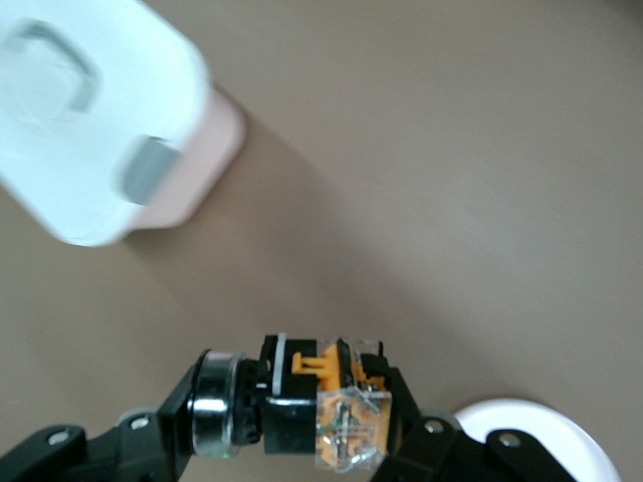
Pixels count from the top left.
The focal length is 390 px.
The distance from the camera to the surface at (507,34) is 0.42 m.
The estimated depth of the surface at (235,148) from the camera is 0.50 m.
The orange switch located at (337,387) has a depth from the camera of 0.12 m.
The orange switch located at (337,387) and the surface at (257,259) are 0.38 m apart.
